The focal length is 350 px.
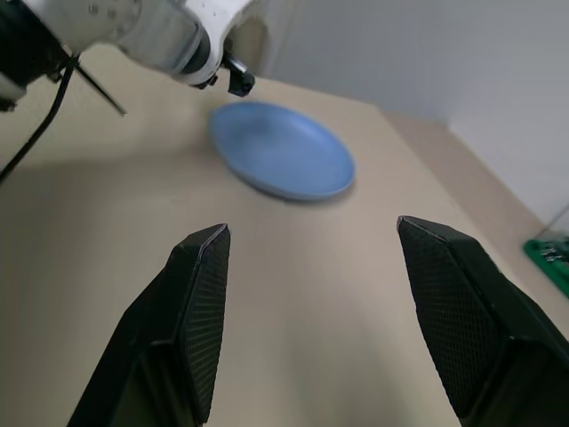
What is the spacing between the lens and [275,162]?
423 mm

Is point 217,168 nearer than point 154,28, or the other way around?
point 154,28

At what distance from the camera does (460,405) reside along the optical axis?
6.8cm

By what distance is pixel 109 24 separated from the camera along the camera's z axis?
0.750 ft

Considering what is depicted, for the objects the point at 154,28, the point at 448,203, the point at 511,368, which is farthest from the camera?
the point at 448,203

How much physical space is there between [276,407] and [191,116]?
1.121 feet

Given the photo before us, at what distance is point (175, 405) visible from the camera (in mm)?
63

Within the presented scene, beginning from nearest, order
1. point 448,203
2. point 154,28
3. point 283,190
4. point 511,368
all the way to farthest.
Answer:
point 511,368 → point 154,28 → point 283,190 → point 448,203

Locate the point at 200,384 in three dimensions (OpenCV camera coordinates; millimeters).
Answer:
(-15, 33, 67)

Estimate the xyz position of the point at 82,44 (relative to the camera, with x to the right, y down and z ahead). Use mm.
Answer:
(-130, -112, 229)

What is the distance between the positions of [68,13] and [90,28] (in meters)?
0.016

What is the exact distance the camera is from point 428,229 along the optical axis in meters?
0.085

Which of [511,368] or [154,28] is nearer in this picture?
[511,368]

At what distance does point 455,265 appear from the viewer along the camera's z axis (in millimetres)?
70

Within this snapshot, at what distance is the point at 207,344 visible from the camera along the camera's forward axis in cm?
7.2

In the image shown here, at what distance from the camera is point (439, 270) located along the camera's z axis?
0.075 m

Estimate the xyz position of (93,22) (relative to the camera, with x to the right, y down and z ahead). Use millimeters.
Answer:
(-118, -121, 220)

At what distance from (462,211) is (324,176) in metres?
0.236

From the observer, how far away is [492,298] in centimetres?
6.2

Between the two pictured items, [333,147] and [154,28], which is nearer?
[154,28]

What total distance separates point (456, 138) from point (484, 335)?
30.53 inches

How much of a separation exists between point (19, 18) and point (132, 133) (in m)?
0.175
